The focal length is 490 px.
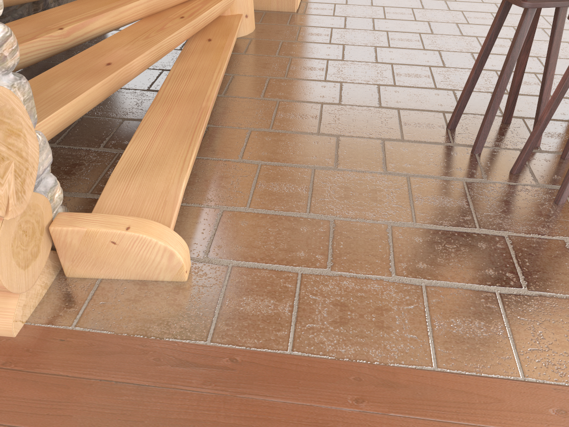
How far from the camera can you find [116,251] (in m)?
1.95

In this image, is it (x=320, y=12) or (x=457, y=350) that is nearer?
(x=457, y=350)

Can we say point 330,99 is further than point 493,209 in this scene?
Yes

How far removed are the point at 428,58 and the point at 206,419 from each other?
3.52 metres

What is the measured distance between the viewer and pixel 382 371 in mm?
1728

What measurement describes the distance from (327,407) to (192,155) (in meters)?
1.38

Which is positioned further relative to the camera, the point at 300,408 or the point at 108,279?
the point at 108,279

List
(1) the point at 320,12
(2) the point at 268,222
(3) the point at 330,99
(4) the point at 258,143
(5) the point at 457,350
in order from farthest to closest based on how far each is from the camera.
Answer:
(1) the point at 320,12
(3) the point at 330,99
(4) the point at 258,143
(2) the point at 268,222
(5) the point at 457,350

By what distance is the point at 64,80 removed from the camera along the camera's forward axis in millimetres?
2485

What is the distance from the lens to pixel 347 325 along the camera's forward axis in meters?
1.88

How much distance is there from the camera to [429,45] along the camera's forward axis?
4350 mm

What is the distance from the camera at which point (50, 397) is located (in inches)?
63.8

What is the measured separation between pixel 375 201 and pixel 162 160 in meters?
1.08

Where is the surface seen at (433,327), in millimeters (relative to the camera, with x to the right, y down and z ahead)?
(571, 435, 1886)

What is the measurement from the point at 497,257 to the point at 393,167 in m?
0.80

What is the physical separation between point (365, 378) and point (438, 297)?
1.69ft

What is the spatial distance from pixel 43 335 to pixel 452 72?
3404mm

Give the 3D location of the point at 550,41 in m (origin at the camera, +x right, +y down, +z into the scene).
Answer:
(1.42, -0.92, 2.63)

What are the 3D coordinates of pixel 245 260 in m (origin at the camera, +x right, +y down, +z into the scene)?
(-0.17, 0.21, 2.15)

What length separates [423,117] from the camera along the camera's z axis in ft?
10.7

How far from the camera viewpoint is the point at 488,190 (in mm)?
2614

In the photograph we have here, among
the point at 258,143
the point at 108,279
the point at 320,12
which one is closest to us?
the point at 108,279

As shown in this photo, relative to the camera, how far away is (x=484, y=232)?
234cm
